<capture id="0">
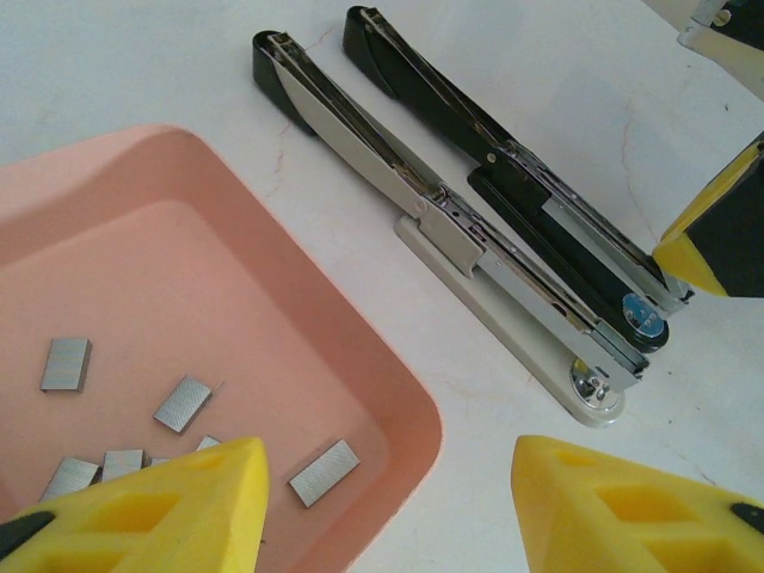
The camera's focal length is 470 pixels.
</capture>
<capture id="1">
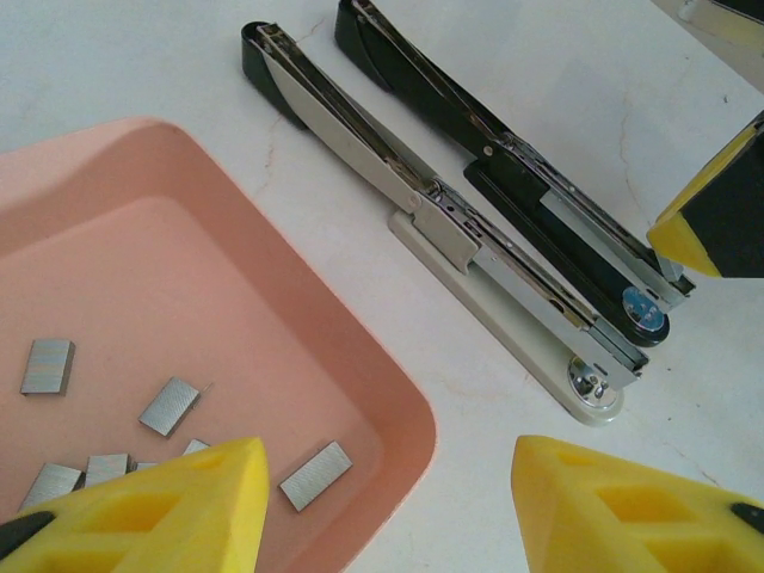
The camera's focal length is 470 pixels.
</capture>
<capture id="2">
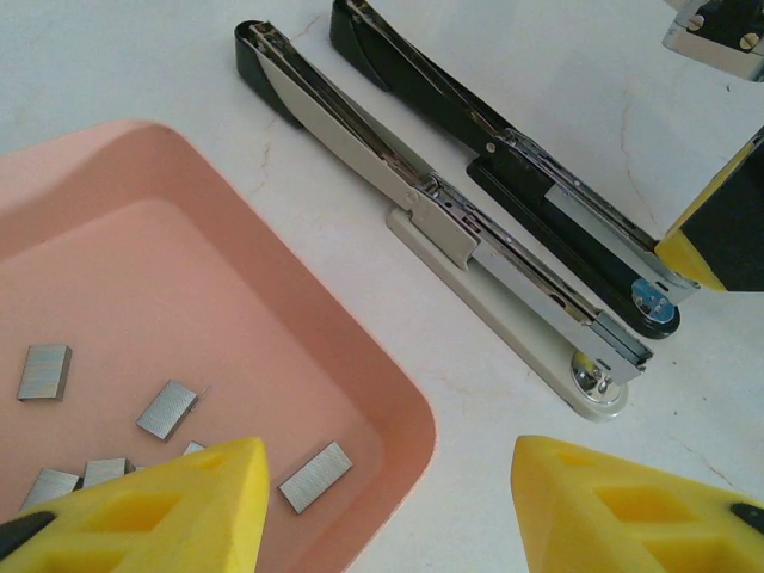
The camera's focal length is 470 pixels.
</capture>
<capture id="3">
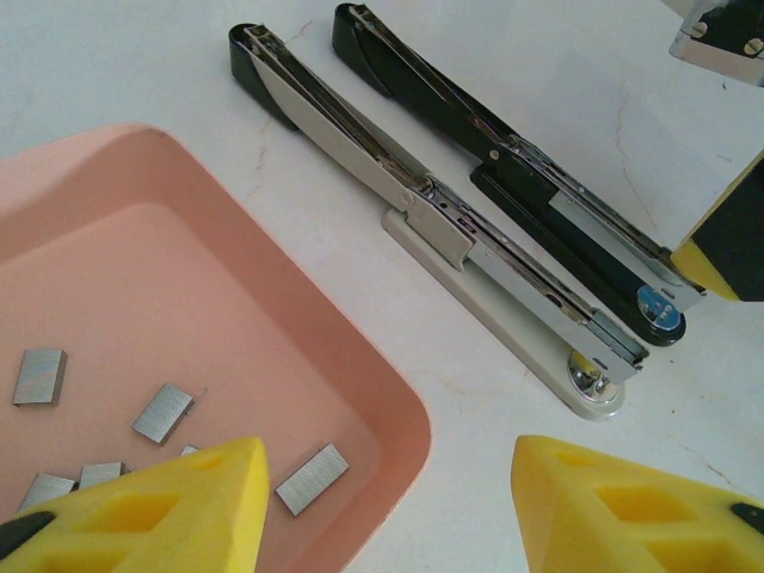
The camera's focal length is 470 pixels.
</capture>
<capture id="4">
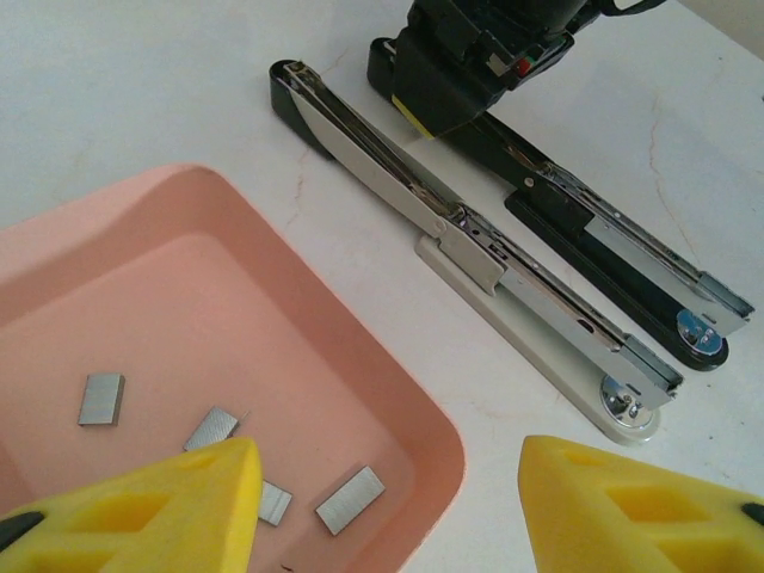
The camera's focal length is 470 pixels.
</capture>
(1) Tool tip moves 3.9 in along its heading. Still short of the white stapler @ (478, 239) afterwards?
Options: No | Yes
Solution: Yes
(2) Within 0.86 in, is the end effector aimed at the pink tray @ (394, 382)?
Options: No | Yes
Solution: No
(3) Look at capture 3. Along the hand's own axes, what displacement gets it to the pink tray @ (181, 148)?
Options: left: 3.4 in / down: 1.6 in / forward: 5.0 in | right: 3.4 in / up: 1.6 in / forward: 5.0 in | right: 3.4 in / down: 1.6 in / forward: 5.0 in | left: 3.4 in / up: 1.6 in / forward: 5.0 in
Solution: left: 3.4 in / up: 1.6 in / forward: 5.0 in
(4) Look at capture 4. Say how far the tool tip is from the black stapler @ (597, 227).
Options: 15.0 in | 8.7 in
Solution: 8.7 in
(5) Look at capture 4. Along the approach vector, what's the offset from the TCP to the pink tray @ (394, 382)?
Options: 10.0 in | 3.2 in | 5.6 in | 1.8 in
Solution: 3.2 in
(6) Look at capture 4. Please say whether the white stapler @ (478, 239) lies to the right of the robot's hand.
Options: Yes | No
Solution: Yes
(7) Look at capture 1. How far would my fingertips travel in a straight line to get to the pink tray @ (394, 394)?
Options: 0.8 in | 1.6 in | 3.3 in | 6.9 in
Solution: 3.3 in
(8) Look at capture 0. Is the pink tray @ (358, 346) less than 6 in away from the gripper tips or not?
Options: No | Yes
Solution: Yes
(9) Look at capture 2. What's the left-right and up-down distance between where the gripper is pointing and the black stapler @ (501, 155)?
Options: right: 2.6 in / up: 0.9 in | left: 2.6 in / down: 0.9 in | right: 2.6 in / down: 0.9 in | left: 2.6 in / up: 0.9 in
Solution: right: 2.6 in / up: 0.9 in
